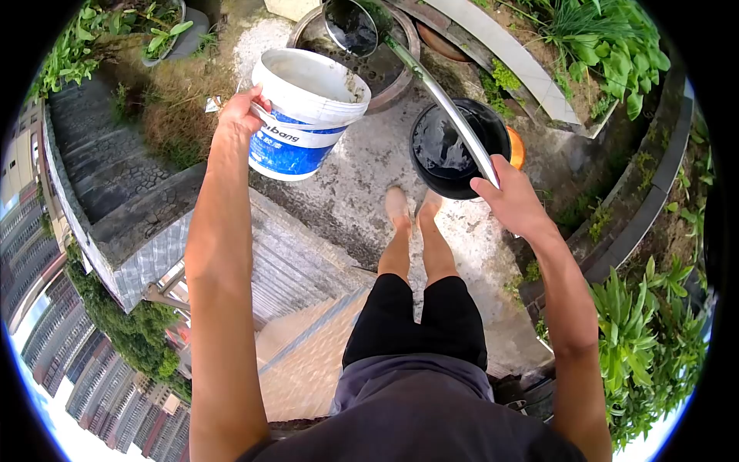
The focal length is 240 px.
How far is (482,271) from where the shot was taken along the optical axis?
116.7cm

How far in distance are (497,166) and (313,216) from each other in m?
0.993

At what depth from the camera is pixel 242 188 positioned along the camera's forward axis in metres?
0.300

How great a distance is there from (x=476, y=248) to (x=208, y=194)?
1.161 meters

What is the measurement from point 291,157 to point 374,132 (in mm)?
584

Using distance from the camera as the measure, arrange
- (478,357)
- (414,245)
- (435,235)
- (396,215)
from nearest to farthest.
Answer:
(478,357)
(435,235)
(396,215)
(414,245)

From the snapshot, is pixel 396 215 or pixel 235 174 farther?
pixel 396 215

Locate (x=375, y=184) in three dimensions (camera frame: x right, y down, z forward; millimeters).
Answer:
(63, -241, 1049)

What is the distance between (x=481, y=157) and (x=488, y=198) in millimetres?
66

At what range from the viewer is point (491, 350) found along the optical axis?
1.495 metres

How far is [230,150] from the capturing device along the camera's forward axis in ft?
0.961

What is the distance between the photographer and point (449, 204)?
3.397ft

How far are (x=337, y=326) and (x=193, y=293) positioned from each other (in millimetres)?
1372

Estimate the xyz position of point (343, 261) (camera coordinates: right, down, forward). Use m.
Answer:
(-0.098, 0.122, 1.290)

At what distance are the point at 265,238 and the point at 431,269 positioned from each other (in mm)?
1328

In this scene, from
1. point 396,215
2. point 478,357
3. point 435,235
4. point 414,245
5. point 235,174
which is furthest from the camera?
point 414,245

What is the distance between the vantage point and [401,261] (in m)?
0.806

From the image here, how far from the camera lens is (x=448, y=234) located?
3.630 ft

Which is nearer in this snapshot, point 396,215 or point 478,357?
point 478,357

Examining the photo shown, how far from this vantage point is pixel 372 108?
1.927 ft

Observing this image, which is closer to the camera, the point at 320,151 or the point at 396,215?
the point at 320,151

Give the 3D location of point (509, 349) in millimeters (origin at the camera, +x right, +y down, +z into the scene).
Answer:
(1174, 877, 1457)

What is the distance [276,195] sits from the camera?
1.155m
